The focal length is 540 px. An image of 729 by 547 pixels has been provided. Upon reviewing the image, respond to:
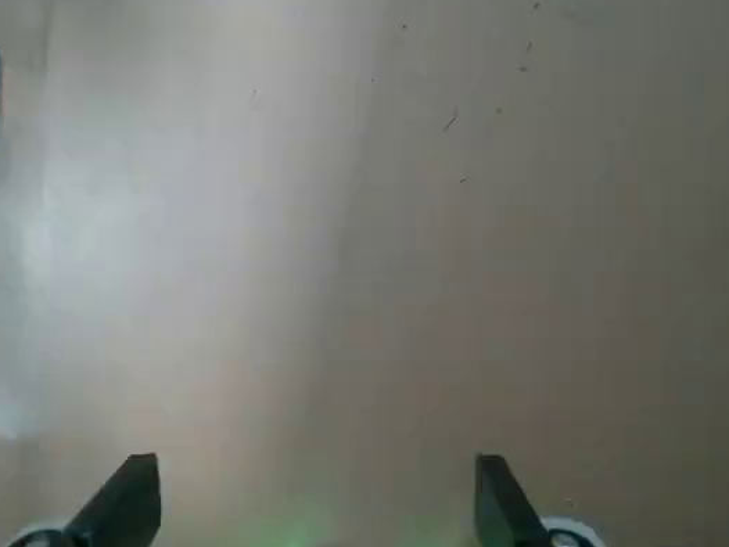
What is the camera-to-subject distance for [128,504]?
11.7 cm

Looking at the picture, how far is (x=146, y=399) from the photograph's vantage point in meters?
0.629

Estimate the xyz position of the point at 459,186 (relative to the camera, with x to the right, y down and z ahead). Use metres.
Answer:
(0.096, -0.088, 0.545)

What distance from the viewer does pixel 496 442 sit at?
2.061ft

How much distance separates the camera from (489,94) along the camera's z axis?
51.9 cm

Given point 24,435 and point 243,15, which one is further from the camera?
point 24,435

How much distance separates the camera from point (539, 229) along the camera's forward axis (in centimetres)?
55.5

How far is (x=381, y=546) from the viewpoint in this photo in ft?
2.221

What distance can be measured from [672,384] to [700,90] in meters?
0.310

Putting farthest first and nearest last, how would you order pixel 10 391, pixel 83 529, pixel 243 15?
pixel 10 391, pixel 243 15, pixel 83 529

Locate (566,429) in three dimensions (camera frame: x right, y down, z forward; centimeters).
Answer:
(23.2, 18.0, 62.1)

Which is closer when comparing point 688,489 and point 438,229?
point 438,229

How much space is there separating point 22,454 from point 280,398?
0.345m

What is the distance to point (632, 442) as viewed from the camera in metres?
0.622

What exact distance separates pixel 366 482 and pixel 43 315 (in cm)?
42.6

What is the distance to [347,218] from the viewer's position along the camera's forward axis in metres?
0.558

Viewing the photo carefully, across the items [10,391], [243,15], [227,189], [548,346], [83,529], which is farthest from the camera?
[10,391]

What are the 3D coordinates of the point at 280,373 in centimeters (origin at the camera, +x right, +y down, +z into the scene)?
(-9.6, 11.4, 61.3)

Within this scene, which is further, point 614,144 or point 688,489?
point 688,489

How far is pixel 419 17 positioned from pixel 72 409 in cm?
58.8

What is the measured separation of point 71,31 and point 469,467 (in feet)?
2.084

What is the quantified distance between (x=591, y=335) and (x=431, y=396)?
186 mm

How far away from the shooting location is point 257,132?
53.6 centimetres
